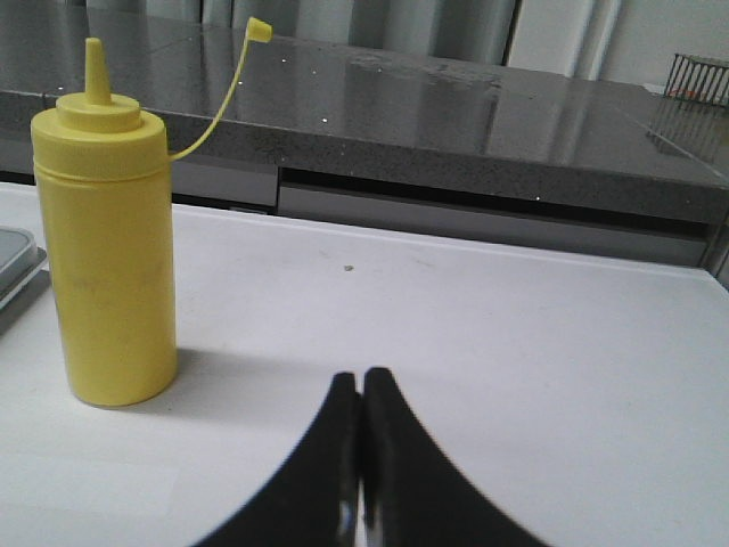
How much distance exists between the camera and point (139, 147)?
0.895 ft

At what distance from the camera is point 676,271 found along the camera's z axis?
0.594 metres

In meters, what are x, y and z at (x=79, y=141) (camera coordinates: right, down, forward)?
(-0.129, -0.054, 0.259)

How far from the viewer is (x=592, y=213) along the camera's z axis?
601 mm

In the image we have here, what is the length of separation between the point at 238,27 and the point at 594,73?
678 millimetres

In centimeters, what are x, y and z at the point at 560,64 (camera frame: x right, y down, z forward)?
(37.9, -37.1, 107.0)

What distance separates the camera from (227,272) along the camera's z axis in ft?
1.585

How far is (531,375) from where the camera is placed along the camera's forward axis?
1.348ft

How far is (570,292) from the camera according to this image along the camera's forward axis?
0.526m

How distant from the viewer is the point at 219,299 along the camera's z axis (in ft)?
1.469

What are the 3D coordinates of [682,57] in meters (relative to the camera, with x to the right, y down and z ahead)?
(0.573, -0.361, 1.008)

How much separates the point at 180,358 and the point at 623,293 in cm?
40.4

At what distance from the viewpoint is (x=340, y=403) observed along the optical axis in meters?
0.096

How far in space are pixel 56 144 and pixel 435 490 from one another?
253 mm

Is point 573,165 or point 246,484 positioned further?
point 573,165

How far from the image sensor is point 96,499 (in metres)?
0.280

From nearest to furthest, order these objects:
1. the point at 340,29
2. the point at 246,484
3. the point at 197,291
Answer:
1. the point at 246,484
2. the point at 197,291
3. the point at 340,29

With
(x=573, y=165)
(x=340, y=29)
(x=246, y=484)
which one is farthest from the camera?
(x=340, y=29)

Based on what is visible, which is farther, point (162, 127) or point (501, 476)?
point (501, 476)

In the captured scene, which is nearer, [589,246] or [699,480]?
[699,480]

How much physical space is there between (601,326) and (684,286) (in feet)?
0.490

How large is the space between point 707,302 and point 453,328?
27.3 centimetres

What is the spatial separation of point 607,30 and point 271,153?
77.7 cm
